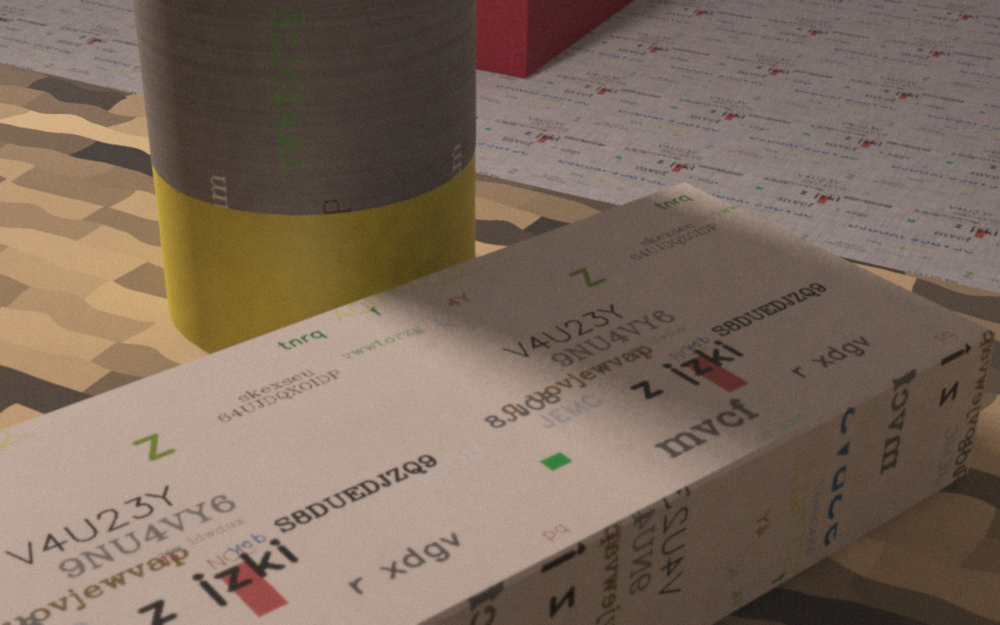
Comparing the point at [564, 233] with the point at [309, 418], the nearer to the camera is the point at [309, 418].
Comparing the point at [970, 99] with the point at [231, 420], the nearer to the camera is the point at [231, 420].
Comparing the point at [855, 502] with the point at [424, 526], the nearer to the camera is the point at [424, 526].
